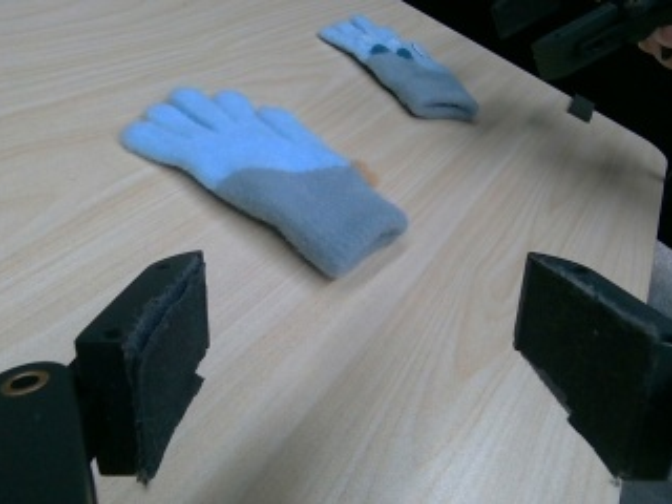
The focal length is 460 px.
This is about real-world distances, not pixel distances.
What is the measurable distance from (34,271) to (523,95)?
14.94 inches

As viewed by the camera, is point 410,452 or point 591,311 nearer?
point 591,311

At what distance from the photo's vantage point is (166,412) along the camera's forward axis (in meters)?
0.077

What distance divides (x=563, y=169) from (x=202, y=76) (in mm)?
249

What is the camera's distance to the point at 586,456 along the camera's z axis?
0.566 feet

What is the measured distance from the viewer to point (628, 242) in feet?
0.932

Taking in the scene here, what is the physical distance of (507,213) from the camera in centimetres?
26.5

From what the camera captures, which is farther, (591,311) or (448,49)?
(448,49)

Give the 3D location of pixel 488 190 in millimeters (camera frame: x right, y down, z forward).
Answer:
(91, -37, 276)

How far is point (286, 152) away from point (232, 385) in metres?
0.117

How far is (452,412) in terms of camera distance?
168mm

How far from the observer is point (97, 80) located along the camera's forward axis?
231mm

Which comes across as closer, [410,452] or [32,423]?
[32,423]

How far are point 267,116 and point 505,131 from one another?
7.28 inches

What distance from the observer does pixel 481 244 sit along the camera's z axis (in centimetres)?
23.8

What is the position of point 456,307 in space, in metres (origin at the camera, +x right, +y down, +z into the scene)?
(0.053, 0.025, 0.203)

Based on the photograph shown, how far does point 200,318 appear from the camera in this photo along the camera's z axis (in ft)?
0.306

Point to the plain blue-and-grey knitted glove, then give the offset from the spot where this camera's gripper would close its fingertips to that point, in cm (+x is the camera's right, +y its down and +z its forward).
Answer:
(271, 183), offset (-3.4, -3.7, 8.0)
